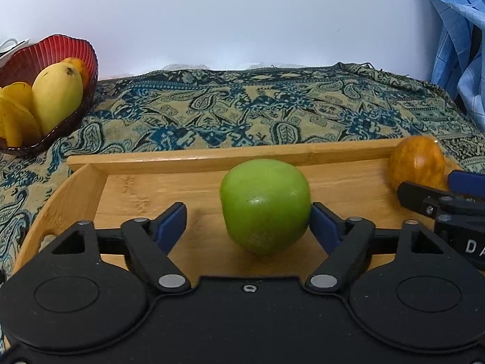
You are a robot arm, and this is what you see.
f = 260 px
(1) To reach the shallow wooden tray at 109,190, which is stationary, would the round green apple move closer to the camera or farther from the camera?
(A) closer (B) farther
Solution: (B)
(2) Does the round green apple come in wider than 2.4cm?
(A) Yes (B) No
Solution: (A)
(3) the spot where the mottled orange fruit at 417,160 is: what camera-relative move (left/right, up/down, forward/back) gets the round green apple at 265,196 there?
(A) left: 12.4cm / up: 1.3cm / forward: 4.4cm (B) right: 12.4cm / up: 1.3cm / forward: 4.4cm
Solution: (B)
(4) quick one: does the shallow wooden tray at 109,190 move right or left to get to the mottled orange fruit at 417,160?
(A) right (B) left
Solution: (A)
